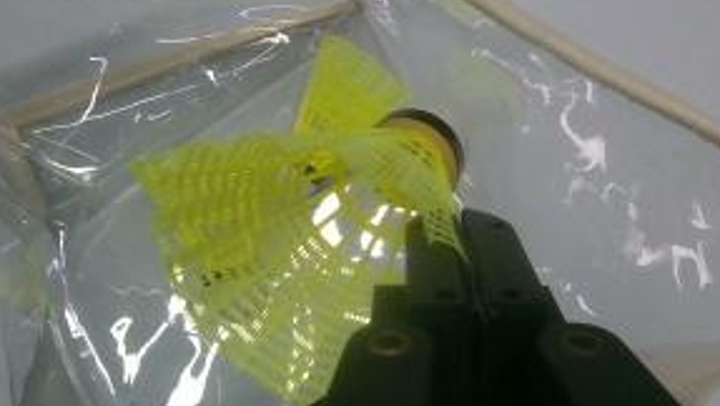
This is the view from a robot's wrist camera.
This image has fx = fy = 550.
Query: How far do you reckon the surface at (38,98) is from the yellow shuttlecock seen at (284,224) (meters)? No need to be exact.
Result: 0.18
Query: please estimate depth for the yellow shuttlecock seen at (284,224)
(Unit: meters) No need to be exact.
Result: 0.18
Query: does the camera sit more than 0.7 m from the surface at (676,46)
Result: no
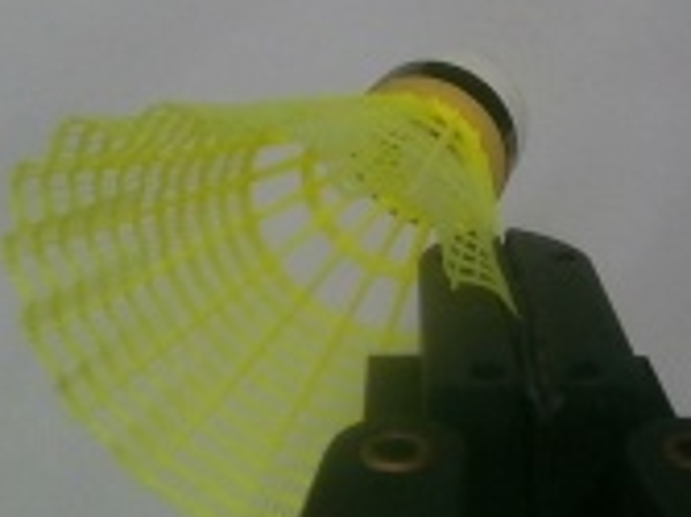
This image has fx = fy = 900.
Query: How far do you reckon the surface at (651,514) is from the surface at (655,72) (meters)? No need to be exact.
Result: 0.32
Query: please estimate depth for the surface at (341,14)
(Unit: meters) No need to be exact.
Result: 0.34
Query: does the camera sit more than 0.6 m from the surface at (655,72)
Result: no
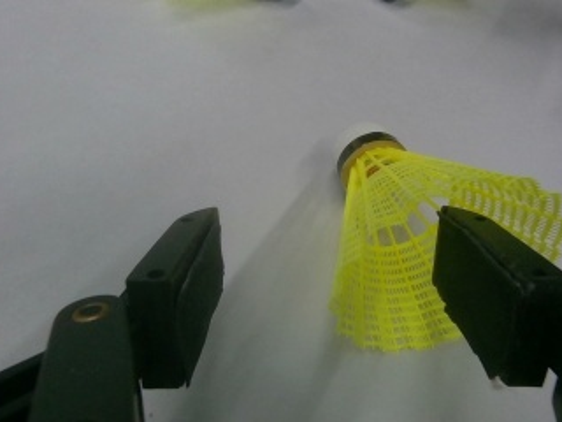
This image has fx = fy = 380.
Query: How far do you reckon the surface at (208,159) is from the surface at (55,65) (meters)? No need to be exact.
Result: 0.09
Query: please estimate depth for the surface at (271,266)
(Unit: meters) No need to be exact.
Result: 0.13
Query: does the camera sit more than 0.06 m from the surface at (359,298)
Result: yes
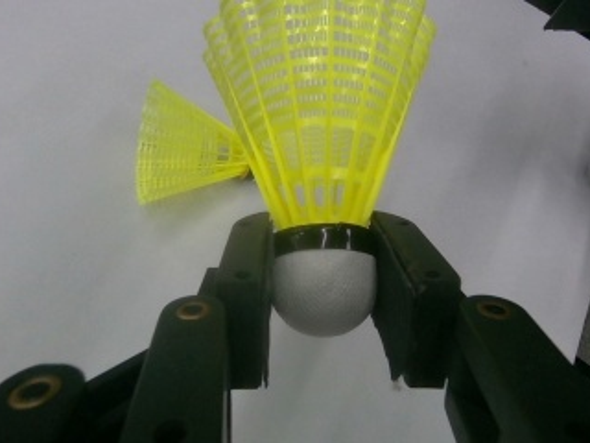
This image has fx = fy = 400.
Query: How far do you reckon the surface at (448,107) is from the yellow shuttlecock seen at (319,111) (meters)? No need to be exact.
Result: 0.26
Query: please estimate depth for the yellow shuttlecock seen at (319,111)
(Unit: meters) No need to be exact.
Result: 0.09
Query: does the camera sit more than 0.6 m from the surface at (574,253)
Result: no
